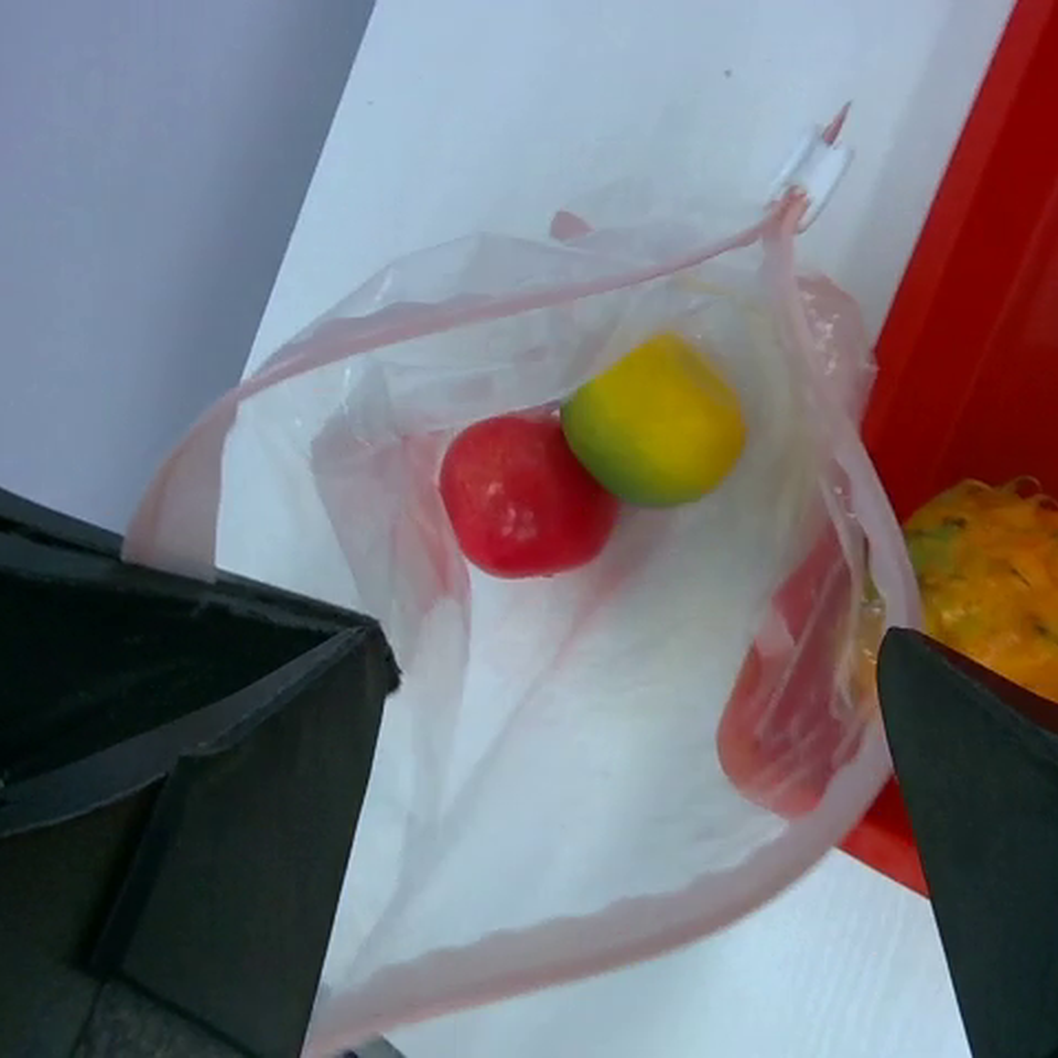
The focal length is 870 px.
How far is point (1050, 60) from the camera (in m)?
0.292
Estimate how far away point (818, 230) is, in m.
0.387
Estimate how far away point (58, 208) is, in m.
0.474
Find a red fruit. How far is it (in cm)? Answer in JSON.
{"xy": [521, 499], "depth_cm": 35.4}
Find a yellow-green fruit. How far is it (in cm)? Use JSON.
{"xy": [657, 419], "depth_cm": 32.9}
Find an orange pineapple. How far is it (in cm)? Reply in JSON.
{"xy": [1050, 609], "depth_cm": 23.6}
